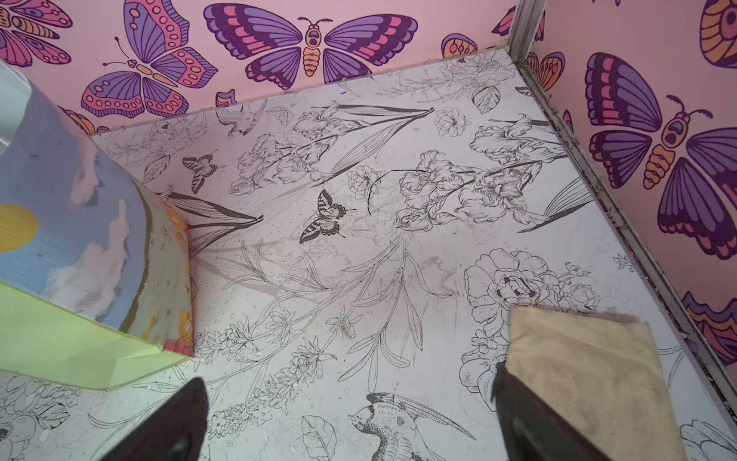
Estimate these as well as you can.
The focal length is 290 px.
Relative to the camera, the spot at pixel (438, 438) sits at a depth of 29 centimeters.
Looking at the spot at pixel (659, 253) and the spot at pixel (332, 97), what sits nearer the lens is the spot at pixel (659, 253).
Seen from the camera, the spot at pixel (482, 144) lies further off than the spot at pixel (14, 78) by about 27 centimeters.
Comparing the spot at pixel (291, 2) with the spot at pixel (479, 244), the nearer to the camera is the spot at pixel (479, 244).
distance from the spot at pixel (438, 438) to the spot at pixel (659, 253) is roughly 35 centimeters
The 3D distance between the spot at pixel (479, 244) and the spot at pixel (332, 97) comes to 37 centimeters.
